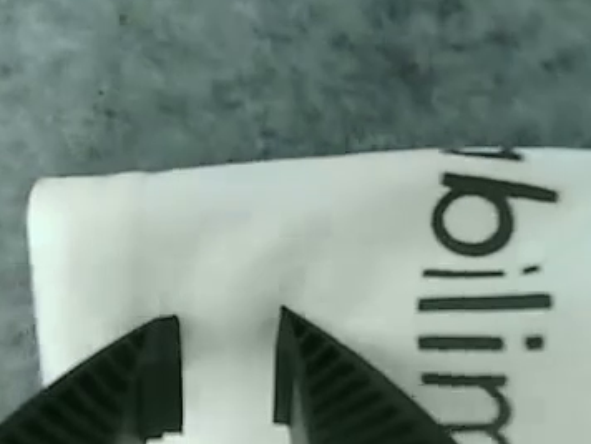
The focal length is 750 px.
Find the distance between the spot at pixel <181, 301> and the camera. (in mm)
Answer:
about 144 mm
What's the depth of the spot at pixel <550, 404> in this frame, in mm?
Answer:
about 148 mm
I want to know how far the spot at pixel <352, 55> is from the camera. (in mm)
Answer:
about 139 mm
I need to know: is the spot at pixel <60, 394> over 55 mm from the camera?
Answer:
yes
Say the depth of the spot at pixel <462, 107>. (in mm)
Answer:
about 143 mm
